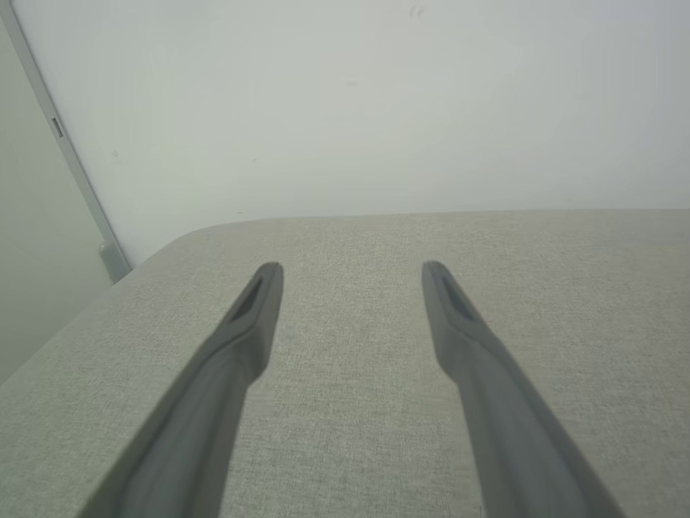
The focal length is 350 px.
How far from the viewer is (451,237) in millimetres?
397

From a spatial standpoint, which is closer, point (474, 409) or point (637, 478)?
point (474, 409)

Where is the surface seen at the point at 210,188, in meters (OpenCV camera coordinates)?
(-0.279, -0.147, 0.742)

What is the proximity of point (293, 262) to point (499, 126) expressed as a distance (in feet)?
1.403

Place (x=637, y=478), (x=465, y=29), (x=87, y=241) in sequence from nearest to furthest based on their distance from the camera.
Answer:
(x=637, y=478)
(x=465, y=29)
(x=87, y=241)

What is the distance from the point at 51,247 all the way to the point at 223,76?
0.488 metres

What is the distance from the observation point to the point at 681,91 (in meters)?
0.491

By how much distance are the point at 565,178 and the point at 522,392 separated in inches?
26.07

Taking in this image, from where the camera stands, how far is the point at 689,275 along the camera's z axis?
28.2 cm

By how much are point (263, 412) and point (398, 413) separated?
3.49 inches

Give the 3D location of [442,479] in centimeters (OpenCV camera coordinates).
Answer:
(5.2, 11.9, 18.7)

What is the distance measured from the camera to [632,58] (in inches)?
19.03

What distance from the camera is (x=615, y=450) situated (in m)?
0.182

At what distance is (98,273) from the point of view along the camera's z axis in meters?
0.826

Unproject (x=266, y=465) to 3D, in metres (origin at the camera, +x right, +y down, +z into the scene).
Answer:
(-0.046, 0.121, 0.209)

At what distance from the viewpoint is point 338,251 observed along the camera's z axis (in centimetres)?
40.3

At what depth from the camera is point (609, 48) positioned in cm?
48.4

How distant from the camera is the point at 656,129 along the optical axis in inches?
20.67

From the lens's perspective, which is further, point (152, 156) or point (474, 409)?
point (152, 156)

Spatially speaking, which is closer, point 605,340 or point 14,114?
point 605,340

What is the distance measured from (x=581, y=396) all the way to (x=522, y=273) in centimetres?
13.1

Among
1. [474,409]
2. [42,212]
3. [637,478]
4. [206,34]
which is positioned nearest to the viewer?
[474,409]

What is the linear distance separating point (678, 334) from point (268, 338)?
0.976 ft
